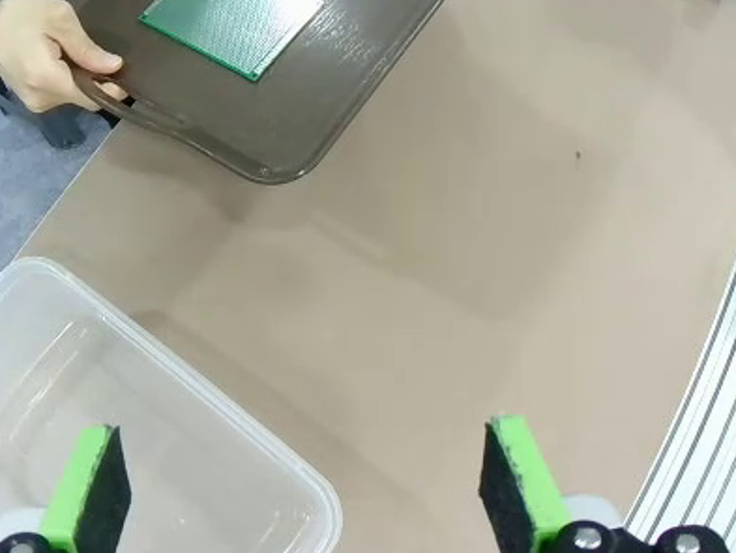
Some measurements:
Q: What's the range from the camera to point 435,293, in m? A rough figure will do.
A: roughly 0.58 m
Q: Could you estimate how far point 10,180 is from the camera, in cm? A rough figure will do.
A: roughly 155 cm
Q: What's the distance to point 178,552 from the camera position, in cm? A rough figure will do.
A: roughly 51 cm
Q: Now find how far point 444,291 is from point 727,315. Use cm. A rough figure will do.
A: roughly 38 cm
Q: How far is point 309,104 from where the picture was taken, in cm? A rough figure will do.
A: roughly 45 cm
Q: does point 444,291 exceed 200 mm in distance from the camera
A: yes
